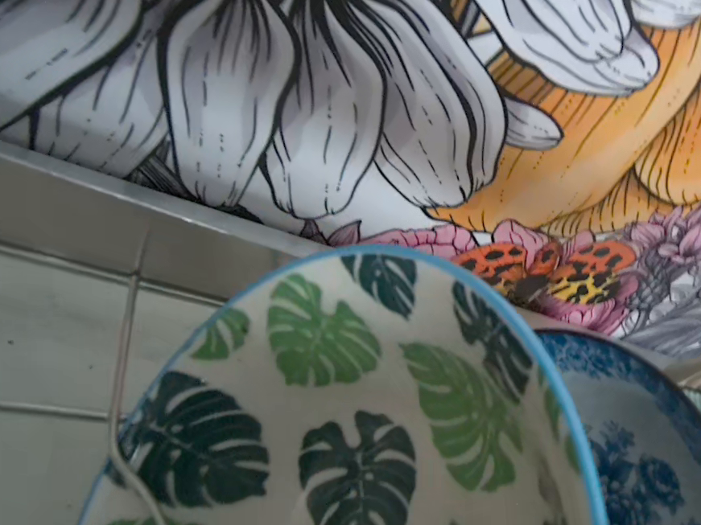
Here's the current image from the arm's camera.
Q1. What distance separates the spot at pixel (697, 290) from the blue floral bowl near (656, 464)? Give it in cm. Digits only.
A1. 31.7

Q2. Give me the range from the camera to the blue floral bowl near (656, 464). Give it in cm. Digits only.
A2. 14.5

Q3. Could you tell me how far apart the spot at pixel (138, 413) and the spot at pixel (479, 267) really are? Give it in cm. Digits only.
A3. 23.0

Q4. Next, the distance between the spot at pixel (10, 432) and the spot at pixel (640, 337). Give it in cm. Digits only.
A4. 46.1

